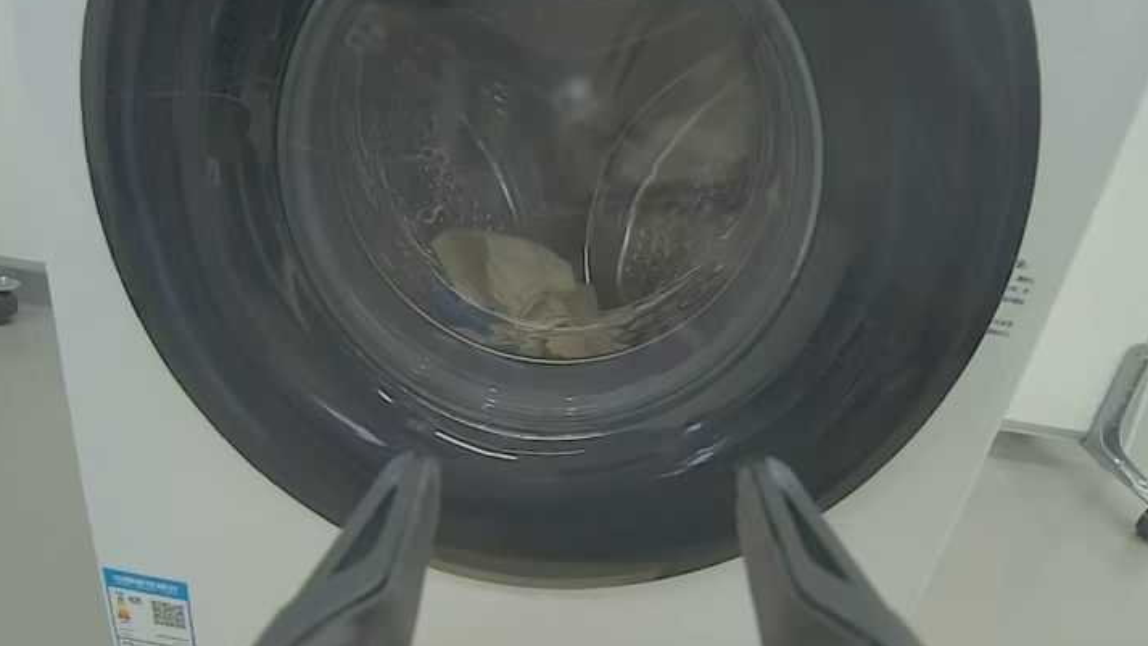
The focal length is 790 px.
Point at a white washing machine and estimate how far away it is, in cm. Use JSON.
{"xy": [580, 110], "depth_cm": 44.6}
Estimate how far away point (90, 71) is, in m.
0.391
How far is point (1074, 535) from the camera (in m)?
1.083
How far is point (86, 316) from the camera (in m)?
0.478
